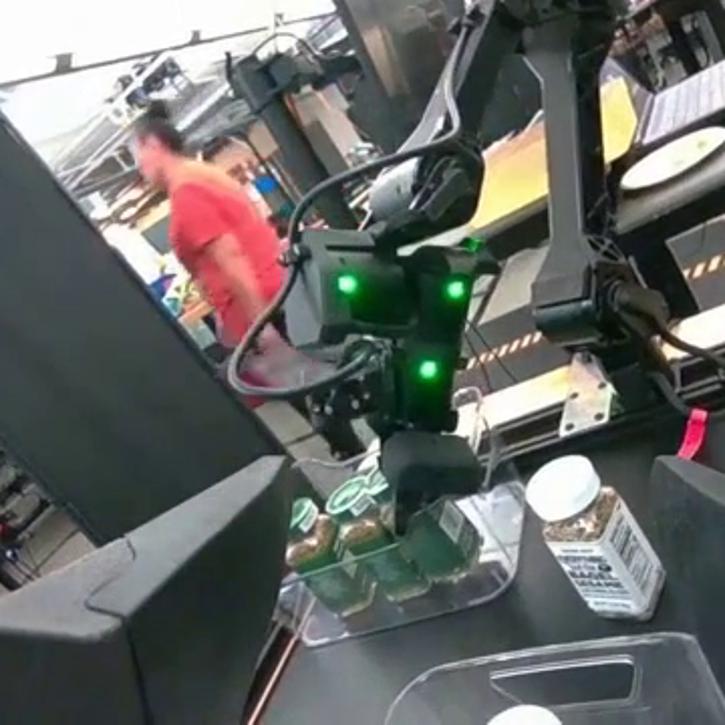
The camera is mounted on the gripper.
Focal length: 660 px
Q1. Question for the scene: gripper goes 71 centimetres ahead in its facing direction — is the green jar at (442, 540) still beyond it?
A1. no

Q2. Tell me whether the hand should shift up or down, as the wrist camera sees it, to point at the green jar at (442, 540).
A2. down

